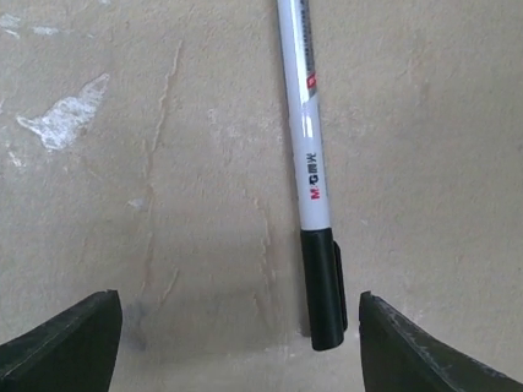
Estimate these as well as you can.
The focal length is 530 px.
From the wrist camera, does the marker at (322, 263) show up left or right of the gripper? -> right
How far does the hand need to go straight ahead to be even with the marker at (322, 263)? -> approx. 0.027 meters
